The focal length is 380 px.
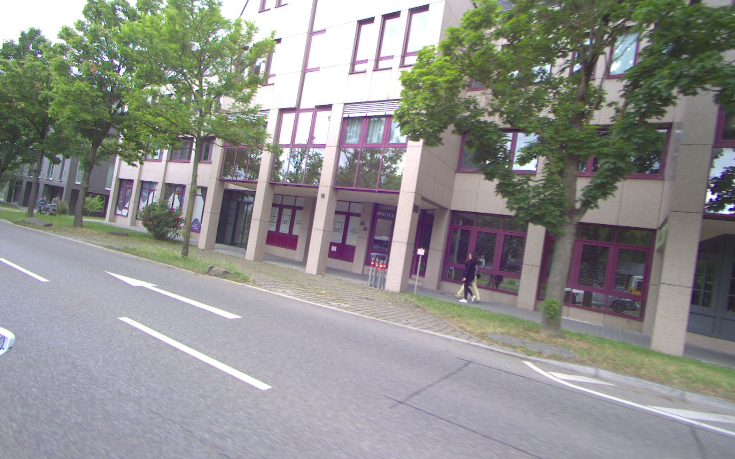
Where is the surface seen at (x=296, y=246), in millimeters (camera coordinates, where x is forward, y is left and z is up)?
(20582, 3966, -343)

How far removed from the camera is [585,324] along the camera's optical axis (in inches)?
460

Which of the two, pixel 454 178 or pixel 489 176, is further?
pixel 454 178

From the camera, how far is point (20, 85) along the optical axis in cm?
1905

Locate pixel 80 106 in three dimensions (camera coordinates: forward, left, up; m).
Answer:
(16.76, 12.81, 5.70)

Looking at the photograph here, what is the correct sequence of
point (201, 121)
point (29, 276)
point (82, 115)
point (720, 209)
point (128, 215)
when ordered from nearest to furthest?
point (29, 276), point (720, 209), point (201, 121), point (82, 115), point (128, 215)

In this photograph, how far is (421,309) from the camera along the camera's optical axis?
31.6 feet

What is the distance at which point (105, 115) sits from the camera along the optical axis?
55.6ft

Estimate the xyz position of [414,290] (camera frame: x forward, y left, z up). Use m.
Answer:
(13.90, -1.66, -1.78)

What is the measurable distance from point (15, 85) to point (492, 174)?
25.4m

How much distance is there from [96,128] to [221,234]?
325 inches

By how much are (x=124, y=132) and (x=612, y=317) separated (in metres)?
25.0

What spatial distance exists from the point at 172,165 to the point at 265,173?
14.5 meters

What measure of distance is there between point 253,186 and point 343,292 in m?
10.7

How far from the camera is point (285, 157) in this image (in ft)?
55.0

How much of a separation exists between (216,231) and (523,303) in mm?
14856

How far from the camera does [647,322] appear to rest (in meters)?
11.7

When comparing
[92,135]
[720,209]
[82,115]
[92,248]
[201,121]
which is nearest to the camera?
[720,209]

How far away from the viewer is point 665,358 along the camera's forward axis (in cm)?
716

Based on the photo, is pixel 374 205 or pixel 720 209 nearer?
pixel 720 209

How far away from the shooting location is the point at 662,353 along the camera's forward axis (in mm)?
7865

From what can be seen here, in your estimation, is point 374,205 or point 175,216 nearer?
point 374,205

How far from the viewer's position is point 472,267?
12904 millimetres
